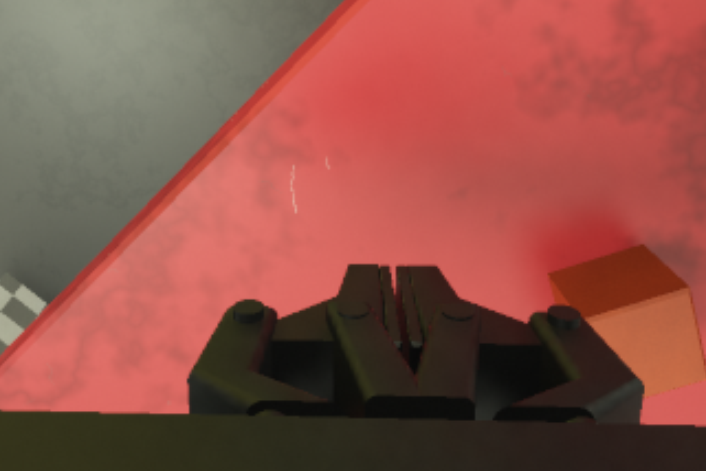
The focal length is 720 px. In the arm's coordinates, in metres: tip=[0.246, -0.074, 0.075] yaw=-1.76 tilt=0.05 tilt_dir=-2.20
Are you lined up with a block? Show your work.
Block: at (638, 315)
Going straight down, the gripper lands at: (361, 186)
Offset right in the image ≈ 0.069 m
Offset up in the image ≈ -0.024 m
Image right, in the arm's axes = (cos(yaw), sin(yaw)) = (cos(-1.76), sin(-1.76)) = (-0.188, -0.982)
Image up, in the arm's axes = (-sin(yaw), cos(yaw)) = (0.982, -0.188)
Move = offset right * image right + offset up * image up = 0.069 * (-0.188, -0.982) + (-0.024) * (0.982, -0.188) = (-0.037, -0.063) m
Target = tip + move = (0.246, -0.074) + (-0.037, -0.063) = (0.209, -0.137) m
Distance to move = sqrt((-0.037)^2 + (-0.063)^2) = 0.073 m
Lined up (within 0.02 m)? 0.073 >= 0.02, so no
